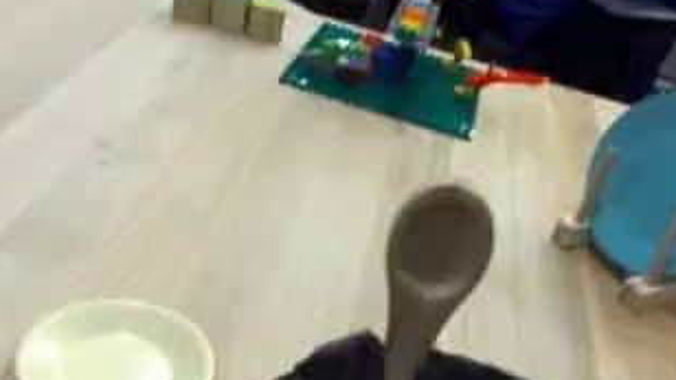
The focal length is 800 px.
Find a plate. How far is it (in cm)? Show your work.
Location: (113, 363)
Edges: (16, 366), (213, 366)
Size in the image = 213 - 16 = 197 px
True size ≈ 7.8 cm
Distance from the camera = focal length * true size / size in the image = 800 * 7.8 / 197 = 31.7 cm
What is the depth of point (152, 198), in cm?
46.3
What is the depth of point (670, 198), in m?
0.495
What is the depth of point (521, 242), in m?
0.530
